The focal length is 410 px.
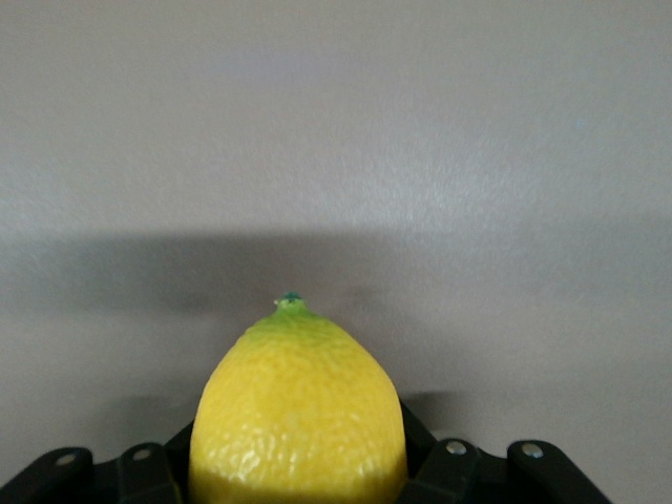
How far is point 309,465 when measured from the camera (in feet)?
0.314

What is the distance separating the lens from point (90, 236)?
0.496 ft

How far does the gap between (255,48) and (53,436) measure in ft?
0.543

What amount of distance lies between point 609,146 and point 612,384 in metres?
0.090

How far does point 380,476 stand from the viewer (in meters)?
0.100

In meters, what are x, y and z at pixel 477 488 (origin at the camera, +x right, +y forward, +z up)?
(0.035, 0.101, -0.059)

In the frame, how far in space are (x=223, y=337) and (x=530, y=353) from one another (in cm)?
11.6

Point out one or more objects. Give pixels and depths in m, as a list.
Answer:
- lemon (298, 420): 0.100 m

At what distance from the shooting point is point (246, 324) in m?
0.153

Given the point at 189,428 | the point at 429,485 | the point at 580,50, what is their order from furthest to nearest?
the point at 580,50 > the point at 189,428 > the point at 429,485

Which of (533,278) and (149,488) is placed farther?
(533,278)

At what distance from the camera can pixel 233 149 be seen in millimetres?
150

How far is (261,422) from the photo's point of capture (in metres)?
0.100

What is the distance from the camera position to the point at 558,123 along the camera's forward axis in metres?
0.150

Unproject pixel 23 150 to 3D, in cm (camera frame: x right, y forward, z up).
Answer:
(-11.7, 15.0, 3.8)

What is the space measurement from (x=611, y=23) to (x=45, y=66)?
0.686 feet

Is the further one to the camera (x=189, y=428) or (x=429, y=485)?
(x=189, y=428)

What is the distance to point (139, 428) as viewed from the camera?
154 mm
